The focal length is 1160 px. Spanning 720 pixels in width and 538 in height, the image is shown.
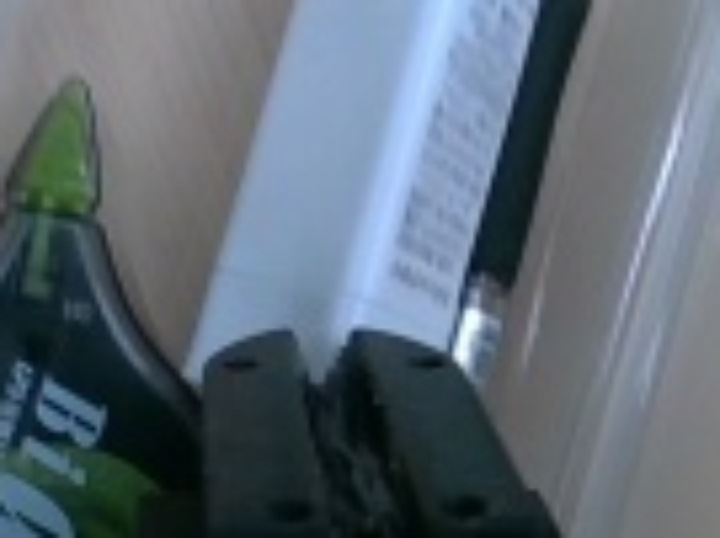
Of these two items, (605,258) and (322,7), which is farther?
(605,258)

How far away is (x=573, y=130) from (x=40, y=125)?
64mm

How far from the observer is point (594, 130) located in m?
0.15

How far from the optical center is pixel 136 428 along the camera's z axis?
3.74 inches

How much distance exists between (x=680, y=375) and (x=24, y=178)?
0.08m

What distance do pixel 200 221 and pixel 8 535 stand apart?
0.156 feet

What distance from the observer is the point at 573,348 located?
0.14m

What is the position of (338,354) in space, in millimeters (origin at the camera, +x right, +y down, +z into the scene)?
(-2, 7, 101)

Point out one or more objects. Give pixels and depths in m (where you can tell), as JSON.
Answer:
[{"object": "green correction-tape roller", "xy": [2, 524], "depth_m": 0.096}, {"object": "black pen", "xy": [536, 77]}, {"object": "white tube", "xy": [429, 23], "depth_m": 0.100}]

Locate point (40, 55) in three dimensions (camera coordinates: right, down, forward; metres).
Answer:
(-0.036, -0.024, 0.127)

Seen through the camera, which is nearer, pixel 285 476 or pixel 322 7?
pixel 285 476

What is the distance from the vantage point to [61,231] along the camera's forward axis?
104 millimetres

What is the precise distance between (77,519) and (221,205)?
49 millimetres

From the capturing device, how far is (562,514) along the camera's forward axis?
0.470ft

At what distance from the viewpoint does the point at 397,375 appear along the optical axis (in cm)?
9.4

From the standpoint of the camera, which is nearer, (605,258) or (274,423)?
(274,423)

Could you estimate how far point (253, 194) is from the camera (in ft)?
0.35

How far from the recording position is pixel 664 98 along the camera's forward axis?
0.15 meters
